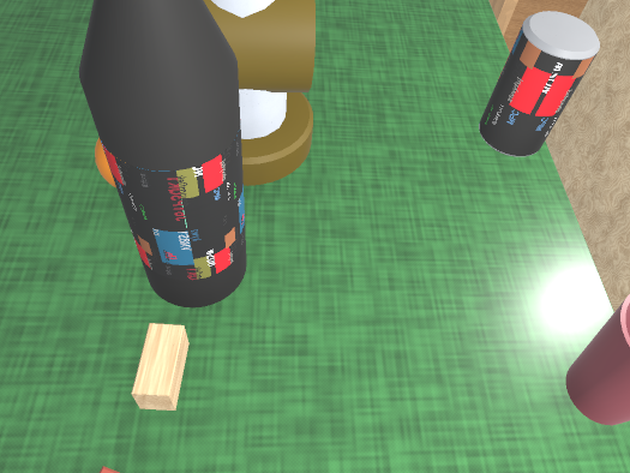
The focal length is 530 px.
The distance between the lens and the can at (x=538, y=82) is 44.0 centimeters.
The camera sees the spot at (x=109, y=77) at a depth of 23.5 centimeters.
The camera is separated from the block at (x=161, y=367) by 33.4 centimeters.
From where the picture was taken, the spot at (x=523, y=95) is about 45.5 centimeters away.
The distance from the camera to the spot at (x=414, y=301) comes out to 41.1 centimeters.
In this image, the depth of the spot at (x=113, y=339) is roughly 37.5 centimeters.
